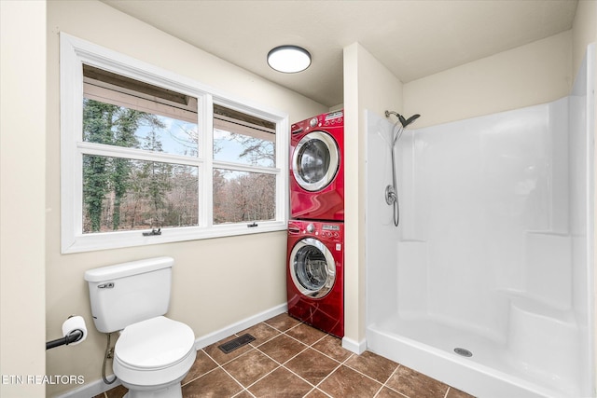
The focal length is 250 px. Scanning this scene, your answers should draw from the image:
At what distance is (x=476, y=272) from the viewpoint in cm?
223

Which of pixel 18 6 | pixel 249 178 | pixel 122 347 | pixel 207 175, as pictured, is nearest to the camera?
pixel 18 6

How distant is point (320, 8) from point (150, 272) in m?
2.08

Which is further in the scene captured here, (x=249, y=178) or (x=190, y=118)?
(x=249, y=178)

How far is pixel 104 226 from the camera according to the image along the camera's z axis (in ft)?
5.51

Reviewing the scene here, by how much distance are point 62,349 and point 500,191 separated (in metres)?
3.28

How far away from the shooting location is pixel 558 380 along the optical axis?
5.10 feet

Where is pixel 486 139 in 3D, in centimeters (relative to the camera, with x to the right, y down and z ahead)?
(164, -52, 219)

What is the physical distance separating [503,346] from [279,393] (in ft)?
5.80

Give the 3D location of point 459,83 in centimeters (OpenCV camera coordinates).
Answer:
(151, -109, 237)

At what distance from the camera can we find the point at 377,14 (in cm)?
173

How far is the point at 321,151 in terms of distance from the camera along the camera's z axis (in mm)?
2402

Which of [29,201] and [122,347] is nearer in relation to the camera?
[29,201]

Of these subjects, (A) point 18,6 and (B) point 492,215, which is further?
(B) point 492,215

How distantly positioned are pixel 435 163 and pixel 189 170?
2284 millimetres

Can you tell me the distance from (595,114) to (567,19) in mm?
1092

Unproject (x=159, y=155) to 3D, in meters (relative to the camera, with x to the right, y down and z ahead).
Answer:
(-1.04, -0.33, 1.89)

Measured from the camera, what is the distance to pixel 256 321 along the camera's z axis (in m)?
2.46

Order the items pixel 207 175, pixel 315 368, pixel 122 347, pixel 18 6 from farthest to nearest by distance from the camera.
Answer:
pixel 207 175 → pixel 315 368 → pixel 122 347 → pixel 18 6

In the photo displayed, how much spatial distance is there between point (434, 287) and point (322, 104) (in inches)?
96.8

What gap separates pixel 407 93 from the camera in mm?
2695

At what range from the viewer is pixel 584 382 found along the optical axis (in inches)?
51.8

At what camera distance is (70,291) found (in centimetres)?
148
